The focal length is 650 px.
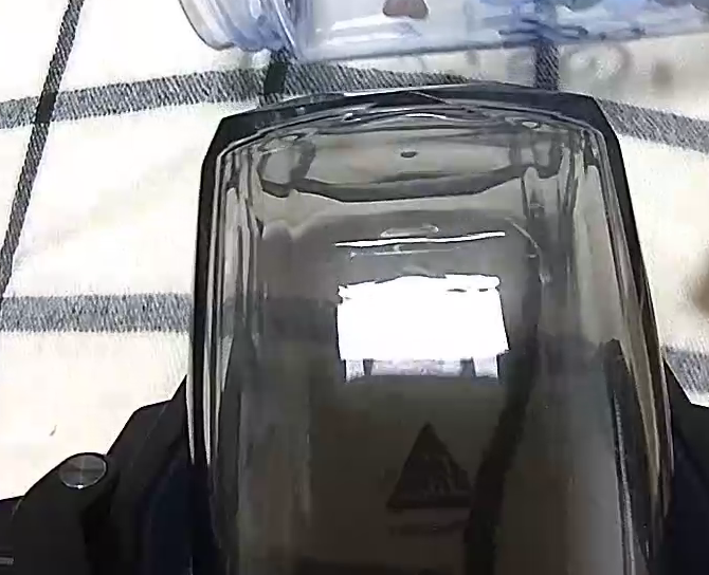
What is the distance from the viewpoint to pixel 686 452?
8.1cm

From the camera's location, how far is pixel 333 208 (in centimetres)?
9.4

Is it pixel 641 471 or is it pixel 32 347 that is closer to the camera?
pixel 641 471

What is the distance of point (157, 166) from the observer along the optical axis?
14.3cm

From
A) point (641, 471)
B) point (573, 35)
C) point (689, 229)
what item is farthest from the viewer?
point (689, 229)

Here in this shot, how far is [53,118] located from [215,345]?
92mm

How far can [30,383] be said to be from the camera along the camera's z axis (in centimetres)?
13.9

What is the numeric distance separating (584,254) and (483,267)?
0.01 meters

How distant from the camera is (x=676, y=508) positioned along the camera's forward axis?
0.08 meters

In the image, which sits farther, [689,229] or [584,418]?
[689,229]

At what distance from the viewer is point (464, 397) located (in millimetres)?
89

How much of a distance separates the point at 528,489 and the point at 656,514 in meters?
0.02

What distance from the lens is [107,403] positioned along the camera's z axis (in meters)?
0.14

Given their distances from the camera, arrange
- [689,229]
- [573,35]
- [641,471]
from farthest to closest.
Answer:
[689,229], [573,35], [641,471]

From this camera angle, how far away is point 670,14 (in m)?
0.10

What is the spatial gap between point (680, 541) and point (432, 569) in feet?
0.11

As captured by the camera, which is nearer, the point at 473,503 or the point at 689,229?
the point at 473,503

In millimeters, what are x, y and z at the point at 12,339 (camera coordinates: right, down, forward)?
(-83, 15, 141)

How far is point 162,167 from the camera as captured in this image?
0.14m

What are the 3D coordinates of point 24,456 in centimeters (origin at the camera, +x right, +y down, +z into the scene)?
(-7.8, 4.2, 13.7)

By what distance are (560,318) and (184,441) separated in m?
0.06

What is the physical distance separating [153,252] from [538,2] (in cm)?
9.5

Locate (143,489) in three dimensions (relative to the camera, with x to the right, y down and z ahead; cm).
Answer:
(-2.9, 2.8, 8.2)
